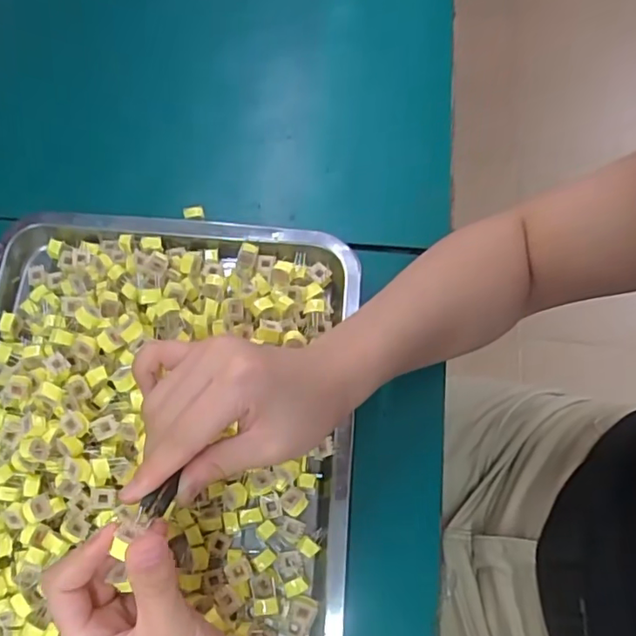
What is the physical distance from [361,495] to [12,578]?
245 millimetres

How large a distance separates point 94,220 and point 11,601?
29.6cm

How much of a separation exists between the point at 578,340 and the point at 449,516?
0.207 m

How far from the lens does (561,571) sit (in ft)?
1.379

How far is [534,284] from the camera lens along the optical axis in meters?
0.425

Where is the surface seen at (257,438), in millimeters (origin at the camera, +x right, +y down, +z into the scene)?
(-32, 64, 279)

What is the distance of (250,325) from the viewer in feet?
1.350

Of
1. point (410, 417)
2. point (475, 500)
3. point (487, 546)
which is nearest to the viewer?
point (410, 417)

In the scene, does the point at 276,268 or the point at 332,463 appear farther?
the point at 276,268

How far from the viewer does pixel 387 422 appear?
0.414 metres

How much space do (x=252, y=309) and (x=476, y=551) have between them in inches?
11.75

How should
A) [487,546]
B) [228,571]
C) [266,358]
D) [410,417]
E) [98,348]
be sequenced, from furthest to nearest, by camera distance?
[487,546]
[410,417]
[98,348]
[228,571]
[266,358]

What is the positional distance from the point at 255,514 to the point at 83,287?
0.216 meters

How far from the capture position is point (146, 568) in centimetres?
22.0

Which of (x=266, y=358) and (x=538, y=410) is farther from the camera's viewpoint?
(x=538, y=410)

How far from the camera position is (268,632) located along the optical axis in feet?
1.067

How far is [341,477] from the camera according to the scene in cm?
37.2

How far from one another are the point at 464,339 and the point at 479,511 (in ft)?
0.705

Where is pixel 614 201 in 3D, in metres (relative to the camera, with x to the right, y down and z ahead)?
(0.176, -0.063, 0.390)

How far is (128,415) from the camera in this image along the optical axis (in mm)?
354

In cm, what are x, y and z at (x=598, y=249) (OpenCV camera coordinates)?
(17.3, -3.6, 39.7)

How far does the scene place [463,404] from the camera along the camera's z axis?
2.016 feet

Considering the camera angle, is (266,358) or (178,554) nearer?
(266,358)
